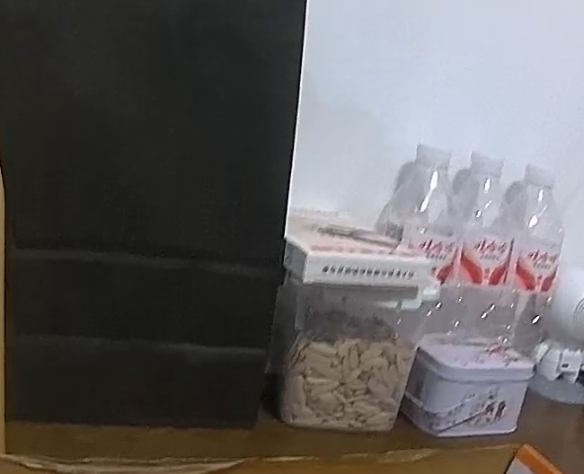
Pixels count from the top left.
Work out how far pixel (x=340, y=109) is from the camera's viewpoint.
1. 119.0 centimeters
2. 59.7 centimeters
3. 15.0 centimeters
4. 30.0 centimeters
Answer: 2.
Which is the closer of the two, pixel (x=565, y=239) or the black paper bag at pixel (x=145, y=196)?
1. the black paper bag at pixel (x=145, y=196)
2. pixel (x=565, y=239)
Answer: 1.
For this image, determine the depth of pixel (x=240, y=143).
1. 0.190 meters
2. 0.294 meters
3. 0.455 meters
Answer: 3.
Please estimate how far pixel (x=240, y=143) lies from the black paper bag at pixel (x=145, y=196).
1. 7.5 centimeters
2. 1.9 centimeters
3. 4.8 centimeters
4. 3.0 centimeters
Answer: 1.
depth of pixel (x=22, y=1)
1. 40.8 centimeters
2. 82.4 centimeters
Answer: 1.
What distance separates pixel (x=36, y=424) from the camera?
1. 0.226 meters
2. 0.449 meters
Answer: 2.
